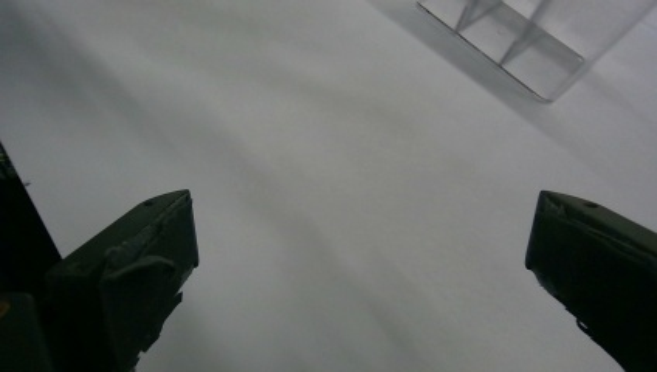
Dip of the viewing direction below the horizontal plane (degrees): 66
